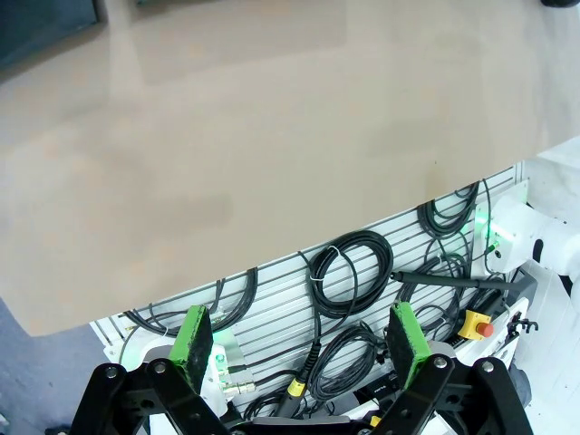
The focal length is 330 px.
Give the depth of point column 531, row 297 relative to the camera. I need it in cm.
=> 94.1 centimetres
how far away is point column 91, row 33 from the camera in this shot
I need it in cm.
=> 22.4 centimetres
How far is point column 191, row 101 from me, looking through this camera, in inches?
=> 11.3 inches
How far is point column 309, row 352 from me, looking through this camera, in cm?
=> 65.9 centimetres
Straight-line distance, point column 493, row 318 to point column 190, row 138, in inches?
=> 38.5 inches
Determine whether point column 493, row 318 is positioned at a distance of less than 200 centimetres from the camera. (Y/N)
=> Y
